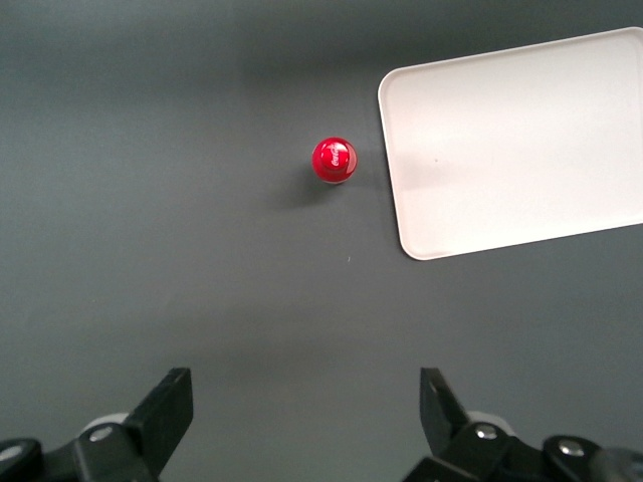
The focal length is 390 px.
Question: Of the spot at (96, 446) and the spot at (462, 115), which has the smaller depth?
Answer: spot at (96, 446)

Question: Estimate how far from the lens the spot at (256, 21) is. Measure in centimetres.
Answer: 52.2

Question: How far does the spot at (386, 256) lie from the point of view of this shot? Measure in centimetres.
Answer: 55.9

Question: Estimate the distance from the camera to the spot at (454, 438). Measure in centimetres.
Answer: 9.4

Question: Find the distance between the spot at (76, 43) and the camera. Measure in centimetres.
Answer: 52.4

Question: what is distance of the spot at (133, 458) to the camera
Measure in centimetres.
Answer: 8.0

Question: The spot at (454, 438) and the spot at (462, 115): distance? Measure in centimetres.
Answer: 52.0

